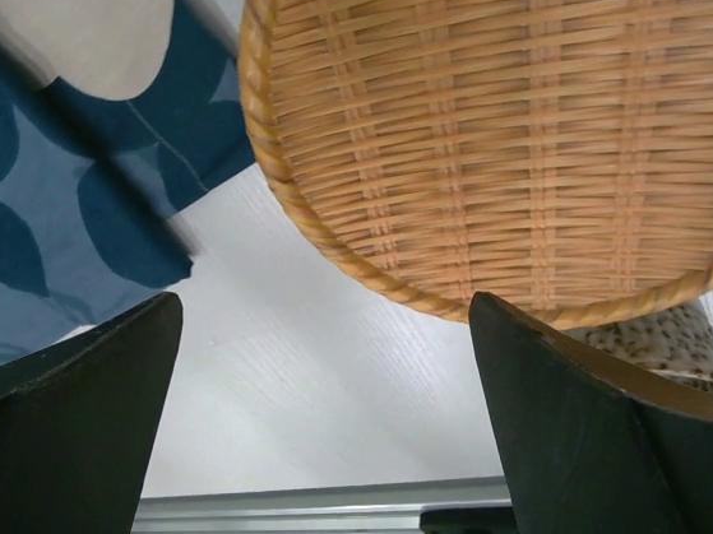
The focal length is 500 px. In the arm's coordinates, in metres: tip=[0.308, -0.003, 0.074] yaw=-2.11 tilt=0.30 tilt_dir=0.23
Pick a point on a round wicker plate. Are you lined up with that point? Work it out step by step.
Round wicker plate: pixel (496, 107)
Going straight down, the gripper lands at: (352, 213)
Gap right in the picture: about 0.044 m
Gap up in the picture: about 0.044 m
Picture right, in the arm's axes = (cos(yaw), sin(yaw)) = (cos(-2.11), sin(-2.11)) = (-0.513, -0.858)
Picture up, in the arm's axes = (-sin(yaw), cos(yaw)) = (0.858, -0.513)
Move = gap right * picture right + gap up * picture up = 0.044 * (-0.513, -0.858) + 0.044 * (0.858, -0.513) = (0.015, -0.060) m
Target = tip + move = (0.308, -0.003) + (0.015, -0.060) = (0.323, -0.063) m
Distance to move = sqrt(0.015^2 + (-0.060)^2) = 0.062 m
Lined up (within 0.02 m)? 0.062 >= 0.02, so no
